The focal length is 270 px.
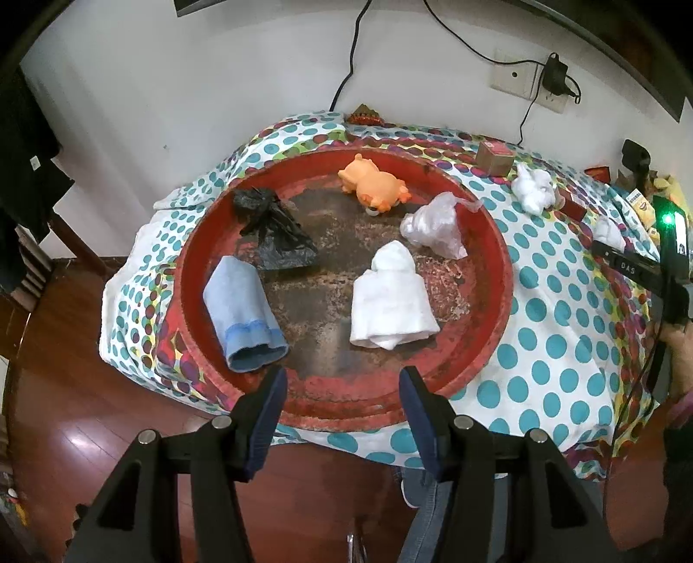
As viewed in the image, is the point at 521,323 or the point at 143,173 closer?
the point at 521,323

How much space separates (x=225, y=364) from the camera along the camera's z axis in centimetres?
19.6

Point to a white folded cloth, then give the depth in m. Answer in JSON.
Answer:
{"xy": [390, 299], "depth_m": 0.191}

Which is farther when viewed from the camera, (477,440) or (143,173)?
(143,173)

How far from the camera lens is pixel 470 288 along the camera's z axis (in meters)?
0.241

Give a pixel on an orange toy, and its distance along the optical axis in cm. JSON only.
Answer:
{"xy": [375, 184], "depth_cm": 26.8}

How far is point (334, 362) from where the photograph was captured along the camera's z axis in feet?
0.703

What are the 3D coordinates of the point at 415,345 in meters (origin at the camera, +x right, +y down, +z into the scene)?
(0.062, 0.040, 0.217)

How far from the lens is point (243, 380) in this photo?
0.201 meters

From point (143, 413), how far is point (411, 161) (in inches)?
45.34

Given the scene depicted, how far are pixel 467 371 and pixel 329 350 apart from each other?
0.112 metres

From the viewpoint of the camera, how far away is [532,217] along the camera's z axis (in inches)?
11.56

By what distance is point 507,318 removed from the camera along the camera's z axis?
18.4 centimetres

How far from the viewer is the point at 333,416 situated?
0.185m

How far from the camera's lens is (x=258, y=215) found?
0.231m

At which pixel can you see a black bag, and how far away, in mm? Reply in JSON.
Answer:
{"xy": [277, 232], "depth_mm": 250}

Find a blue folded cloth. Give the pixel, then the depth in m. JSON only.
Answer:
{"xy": [243, 314], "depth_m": 0.189}

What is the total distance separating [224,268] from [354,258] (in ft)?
0.418

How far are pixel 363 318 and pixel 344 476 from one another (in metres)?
0.685

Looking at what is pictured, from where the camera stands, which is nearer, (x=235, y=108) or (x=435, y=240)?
(x=435, y=240)

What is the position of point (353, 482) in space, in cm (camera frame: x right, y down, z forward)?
(3.2, 54.0, 64.8)

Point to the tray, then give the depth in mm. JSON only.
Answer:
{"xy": [347, 407], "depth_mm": 193}
